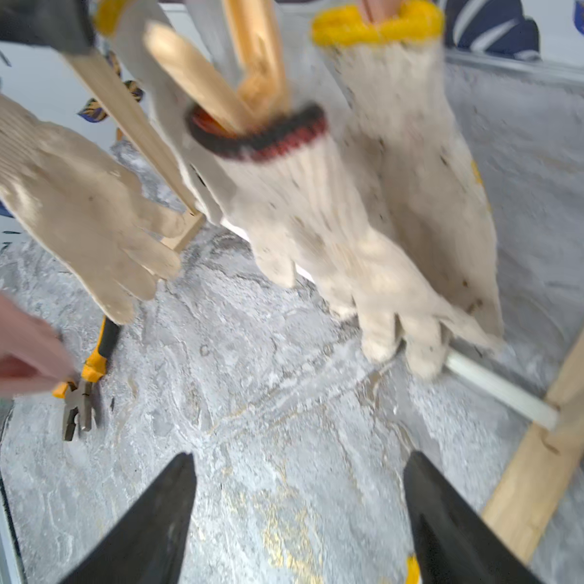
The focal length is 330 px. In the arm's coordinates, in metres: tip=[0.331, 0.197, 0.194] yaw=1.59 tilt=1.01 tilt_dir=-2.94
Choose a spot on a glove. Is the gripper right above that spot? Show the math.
Glove: at (76, 199)
Where the gripper would land: (369, 483)
Gap right in the image ~ -0.220 m
Gap up in the image ~ 0.199 m
Image right, in the arm's axes = (cos(yaw), sin(yaw)) = (cos(1.59), sin(1.59)) = (-0.019, 1.000)
Image up, in the arm's axes = (-sin(yaw), cos(yaw)) = (-1.000, -0.019)
Move = gap right * image right + gap up * image up = -0.220 * (-0.019, 1.000) + 0.199 * (-1.000, -0.019) = (-0.195, -0.224) m
Target = tip + move = (0.331, 0.197) + (-0.195, -0.224) = (0.136, -0.027) m
Length of the move = sqrt((-0.195)**2 + (-0.224)**2) = 0.297 m
Lined up (within 0.02 m)? 0.297 >= 0.02, so no
